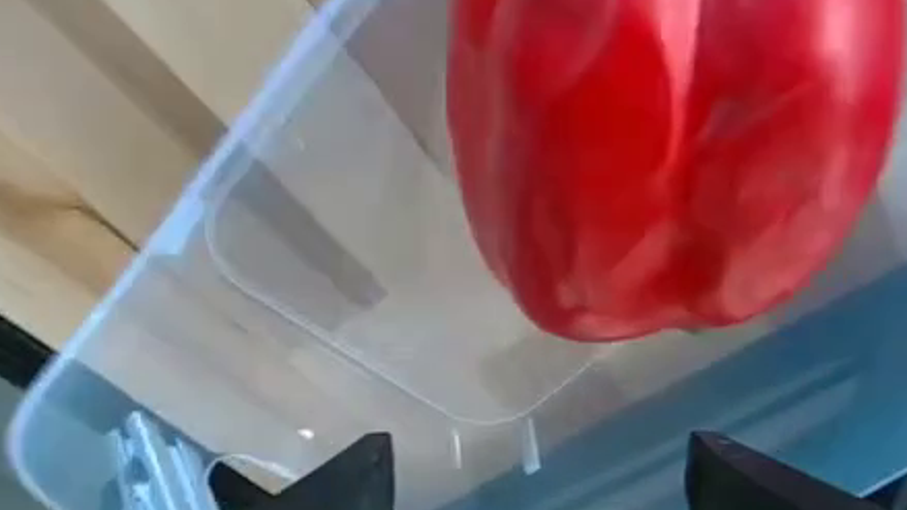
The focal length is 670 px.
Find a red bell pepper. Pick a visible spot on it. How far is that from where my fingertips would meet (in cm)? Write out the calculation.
Where the fingertips would meet: at (558, 461), depth ~ 10.9 cm
Red bell pepper: at (674, 100), depth ~ 9.5 cm
Ahead = object depth - fingertip depth = 9.5 - 10.9 = -1.4 cm
Right of the fingertips ~ 1.5 cm
Down from the fingertips ~ -5.4 cm
Distance = sqrt(ahead**2 + right**2 + down**2) = sqrt((-1.4)**2 + 1.5**2 + (-5.4)**2) = 5.8 cm
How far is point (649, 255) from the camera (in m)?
0.11
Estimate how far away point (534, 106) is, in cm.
9.9
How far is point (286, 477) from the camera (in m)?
0.25
